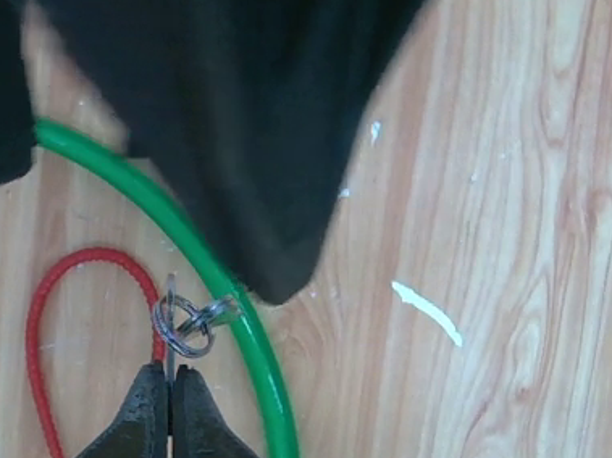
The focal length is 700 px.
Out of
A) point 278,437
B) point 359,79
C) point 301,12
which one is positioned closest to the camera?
point 301,12

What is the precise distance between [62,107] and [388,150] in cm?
13.5

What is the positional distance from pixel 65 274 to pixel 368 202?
0.127 metres

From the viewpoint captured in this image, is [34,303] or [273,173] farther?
[34,303]

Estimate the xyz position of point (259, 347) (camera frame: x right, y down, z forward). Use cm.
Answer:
(-1.8, 4.5, 26.6)

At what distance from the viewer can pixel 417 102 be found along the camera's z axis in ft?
0.916

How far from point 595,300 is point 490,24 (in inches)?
4.23

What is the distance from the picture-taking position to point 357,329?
0.274 meters

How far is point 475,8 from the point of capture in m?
0.281

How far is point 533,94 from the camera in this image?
277 millimetres

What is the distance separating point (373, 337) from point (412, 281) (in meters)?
0.026

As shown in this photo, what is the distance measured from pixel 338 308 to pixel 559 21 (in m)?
0.130

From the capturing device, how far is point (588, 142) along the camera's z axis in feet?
0.900

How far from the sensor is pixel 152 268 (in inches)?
11.03

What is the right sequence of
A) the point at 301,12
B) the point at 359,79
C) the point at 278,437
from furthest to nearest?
the point at 278,437, the point at 359,79, the point at 301,12

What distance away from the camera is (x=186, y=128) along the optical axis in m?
0.064

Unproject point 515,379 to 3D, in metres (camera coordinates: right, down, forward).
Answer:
(0.076, 0.056, 0.269)

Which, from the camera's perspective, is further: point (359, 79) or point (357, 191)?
point (357, 191)

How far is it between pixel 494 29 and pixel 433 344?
118 millimetres

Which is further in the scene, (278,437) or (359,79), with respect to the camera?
(278,437)

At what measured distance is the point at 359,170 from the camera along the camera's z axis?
0.278 m

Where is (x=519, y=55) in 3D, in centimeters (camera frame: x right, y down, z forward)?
(7.5, -6.2, 27.8)

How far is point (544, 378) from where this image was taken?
10.58 inches
